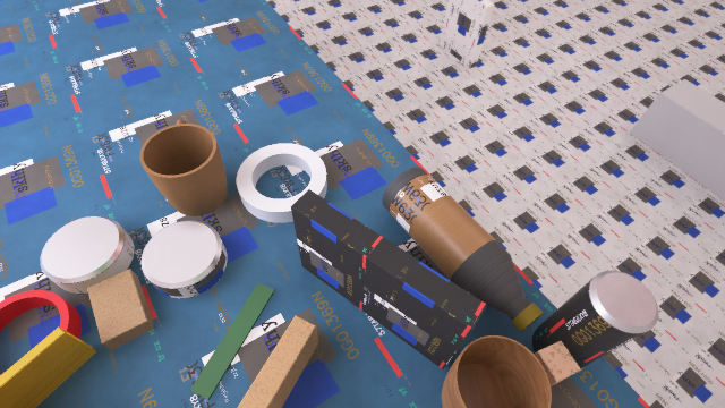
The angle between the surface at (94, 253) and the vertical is 90 degrees.
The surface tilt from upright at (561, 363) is 90 degrees.
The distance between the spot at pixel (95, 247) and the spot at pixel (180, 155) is 14.5 centimetres.
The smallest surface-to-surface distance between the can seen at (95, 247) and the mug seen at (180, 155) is 5.6 centimetres.
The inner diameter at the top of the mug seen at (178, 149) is 7.7 centimetres.
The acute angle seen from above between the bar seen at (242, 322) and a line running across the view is 67 degrees.
